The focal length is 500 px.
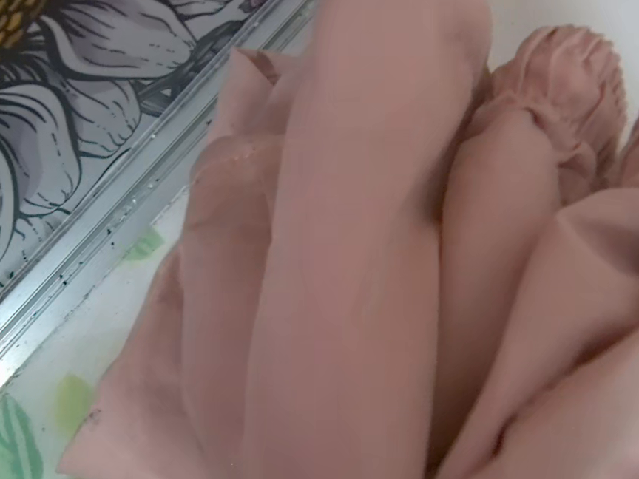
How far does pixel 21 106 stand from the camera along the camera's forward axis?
185mm

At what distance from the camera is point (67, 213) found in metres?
0.28

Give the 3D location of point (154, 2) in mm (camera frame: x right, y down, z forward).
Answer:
(-64, -87, 206)

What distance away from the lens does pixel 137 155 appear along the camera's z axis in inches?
11.19

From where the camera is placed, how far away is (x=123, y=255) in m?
0.24

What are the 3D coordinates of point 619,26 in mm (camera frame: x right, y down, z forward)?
(173, -115, 273)

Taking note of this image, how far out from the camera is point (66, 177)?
0.25m

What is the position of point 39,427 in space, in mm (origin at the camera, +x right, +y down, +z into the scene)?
(-123, 79, 235)

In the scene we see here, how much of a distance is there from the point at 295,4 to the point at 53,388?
22.8 centimetres

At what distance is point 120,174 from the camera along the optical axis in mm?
283

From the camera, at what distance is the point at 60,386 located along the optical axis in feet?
0.78

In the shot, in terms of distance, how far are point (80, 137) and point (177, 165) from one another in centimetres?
6.1

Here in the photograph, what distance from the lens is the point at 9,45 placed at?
0.527ft

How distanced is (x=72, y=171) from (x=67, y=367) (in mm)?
85

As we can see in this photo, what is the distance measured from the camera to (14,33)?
6.22 inches
